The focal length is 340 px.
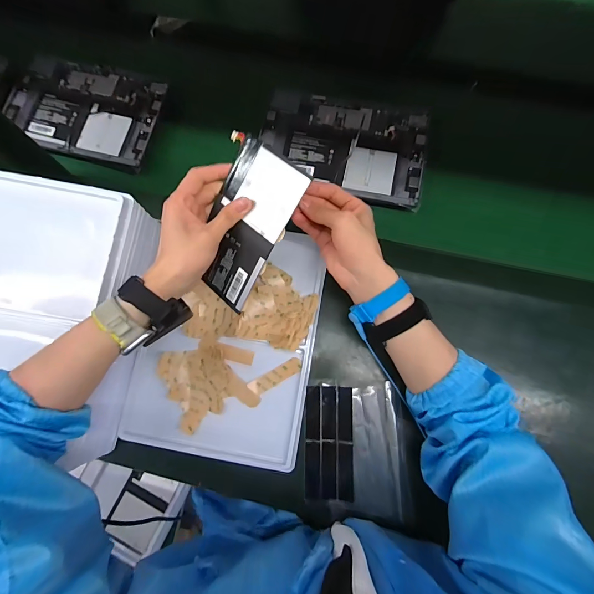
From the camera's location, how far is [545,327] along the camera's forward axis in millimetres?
474

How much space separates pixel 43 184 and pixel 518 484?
71.0 cm

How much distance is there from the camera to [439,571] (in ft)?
1.136

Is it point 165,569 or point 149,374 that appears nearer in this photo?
point 165,569

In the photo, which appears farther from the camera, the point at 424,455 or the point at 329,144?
the point at 329,144

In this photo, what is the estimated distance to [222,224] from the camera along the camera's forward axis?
354 millimetres

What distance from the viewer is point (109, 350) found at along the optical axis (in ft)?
1.181

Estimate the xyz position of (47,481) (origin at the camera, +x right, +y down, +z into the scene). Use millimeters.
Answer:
(-212, 157, 289)

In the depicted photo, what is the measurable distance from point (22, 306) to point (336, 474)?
512mm

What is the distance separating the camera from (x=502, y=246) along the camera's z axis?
22.40 inches

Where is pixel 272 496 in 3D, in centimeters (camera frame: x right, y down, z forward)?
(-3.3, 27.0, 45.9)

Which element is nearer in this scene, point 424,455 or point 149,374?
point 424,455

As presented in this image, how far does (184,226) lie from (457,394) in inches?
13.23

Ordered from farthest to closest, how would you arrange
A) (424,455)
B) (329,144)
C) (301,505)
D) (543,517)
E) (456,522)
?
(329,144) → (301,505) → (424,455) → (456,522) → (543,517)

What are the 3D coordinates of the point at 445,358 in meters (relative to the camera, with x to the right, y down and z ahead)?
(0.162, 0.067, 0.369)

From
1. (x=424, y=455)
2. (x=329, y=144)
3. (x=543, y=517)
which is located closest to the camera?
(x=543, y=517)

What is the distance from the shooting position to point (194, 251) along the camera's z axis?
35.1 centimetres

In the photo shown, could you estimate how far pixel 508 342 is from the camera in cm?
47.4

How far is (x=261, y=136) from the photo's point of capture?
20.72 inches

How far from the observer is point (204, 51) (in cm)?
63.7

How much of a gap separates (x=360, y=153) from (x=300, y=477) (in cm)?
47.3

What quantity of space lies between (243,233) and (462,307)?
0.331 m

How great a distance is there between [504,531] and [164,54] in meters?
0.848
